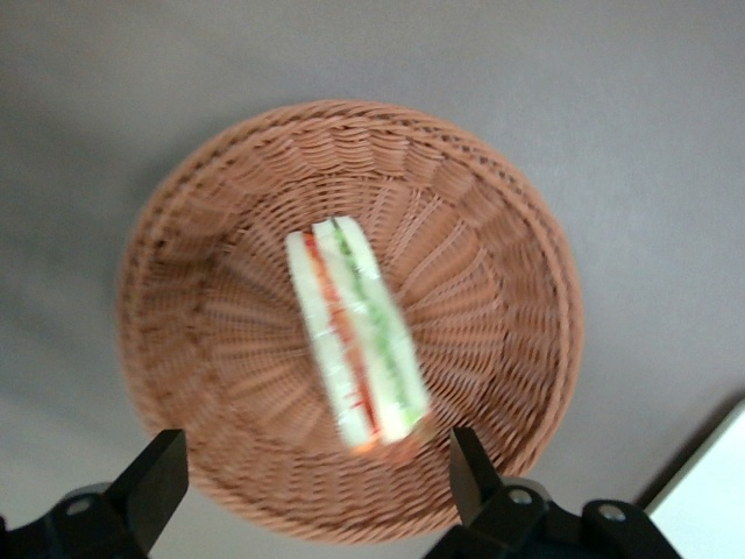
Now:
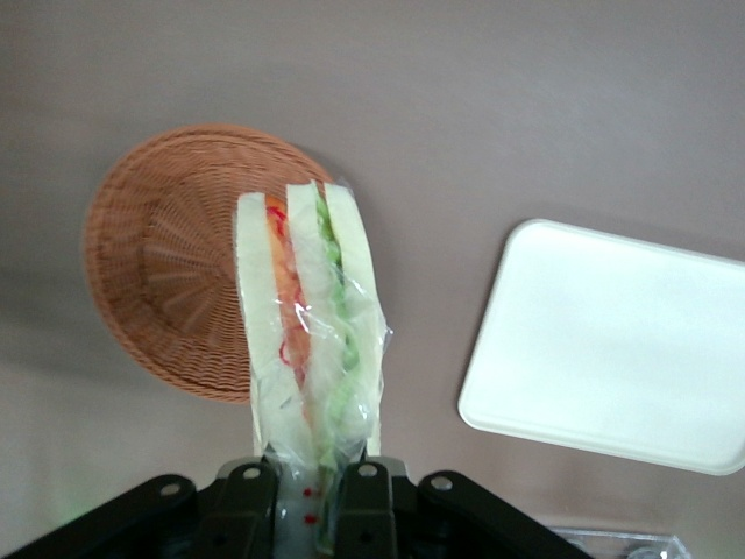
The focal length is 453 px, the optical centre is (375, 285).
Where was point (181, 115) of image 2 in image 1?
[354, 82]
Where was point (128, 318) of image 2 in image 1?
[159, 361]
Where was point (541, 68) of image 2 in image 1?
out of view
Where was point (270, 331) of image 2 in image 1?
moved
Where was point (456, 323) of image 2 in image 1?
[615, 491]
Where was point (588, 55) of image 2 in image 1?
out of view
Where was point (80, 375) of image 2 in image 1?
[38, 405]
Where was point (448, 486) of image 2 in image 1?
on the gripper
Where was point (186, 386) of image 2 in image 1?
[216, 491]
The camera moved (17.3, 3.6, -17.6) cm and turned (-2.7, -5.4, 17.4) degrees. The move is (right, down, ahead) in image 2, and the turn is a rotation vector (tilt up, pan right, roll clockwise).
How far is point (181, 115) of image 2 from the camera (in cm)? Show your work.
In image 1: (354, 82)
Lens distortion: small
Without the rotation = (354, 82) rotated by (2.7, 5.4, -17.4) degrees = (332, 67)
Parallax in x = 332 - 181 = 151 px
Pixels from centre = 332 - 375 = -43 px
Depth = (focal length × move right - pixels from centre × move ahead) / parallax = (453 × 17.3 - (-43) × (-17.6)) / 151 = (7836.9 - 756.8) / 151 = 7080.1 / 151 = 46.9 cm
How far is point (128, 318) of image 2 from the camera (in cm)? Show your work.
In image 1: (159, 361)
Lens distortion: small
Without the rotation = (159, 361) rotated by (2.7, 5.4, -17.4) degrees = (238, 389)
Parallax in x = 238 - 128 = 110 px
Pixels from centre = 238 - 375 = -137 px
Depth = (focal length × move right - pixels from centre × move ahead) / parallax = (453 × 17.3 - (-137) × (-17.6)) / 110 = (7836.9 - 2411.2) / 110 = 5425.7 / 110 = 49.3 cm
